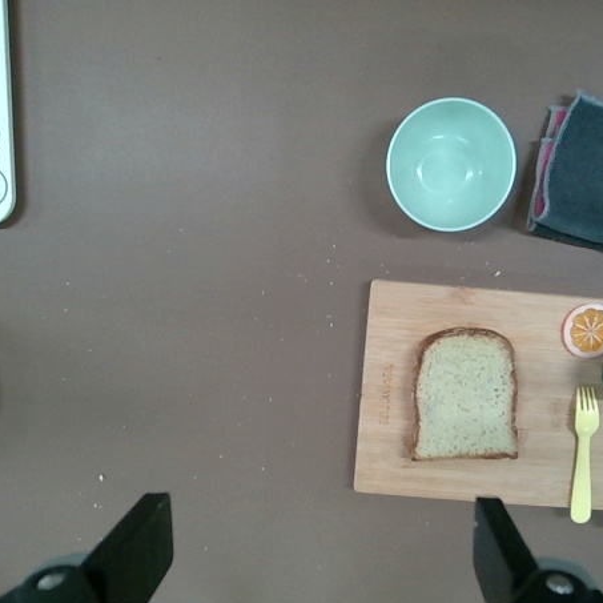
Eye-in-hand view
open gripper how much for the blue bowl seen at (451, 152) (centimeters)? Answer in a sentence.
To fit around the blue bowl seen at (451, 152), the fingers should spread 12.0 cm.

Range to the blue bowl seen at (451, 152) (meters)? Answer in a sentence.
The estimated depth of the blue bowl seen at (451, 152) from the camera is 0.513 m.

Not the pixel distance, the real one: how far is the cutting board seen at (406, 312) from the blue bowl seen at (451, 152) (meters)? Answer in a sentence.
From the cutting board seen at (406, 312) to the blue bowl seen at (451, 152) it is 0.167 m.

